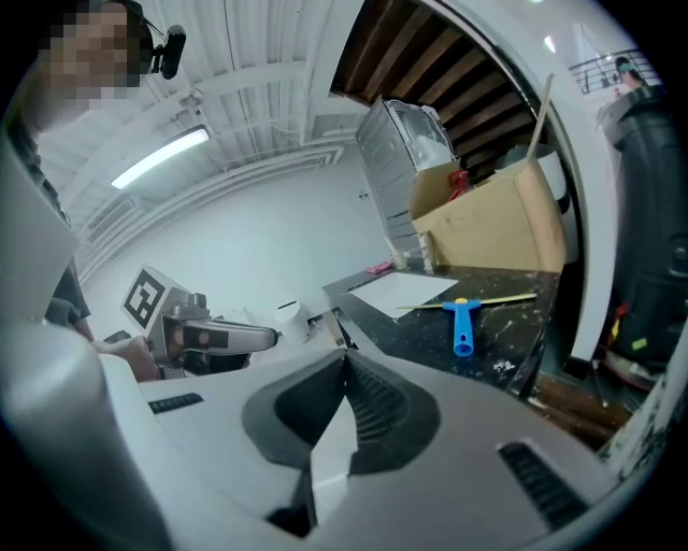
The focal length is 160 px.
The distance of the squeegee near (461, 318) from the spot at (323, 338) is about 2.02m.
The distance of the spot at (287, 269) from the spot at (298, 279) is about 0.23m.
The distance of the spot at (229, 220) from the spot at (317, 266) is about 1.59m.
The distance of the spot at (376, 335) from the spot at (292, 230) is about 2.40m.
The depth of the squeegee near (461, 318) is 0.26m.
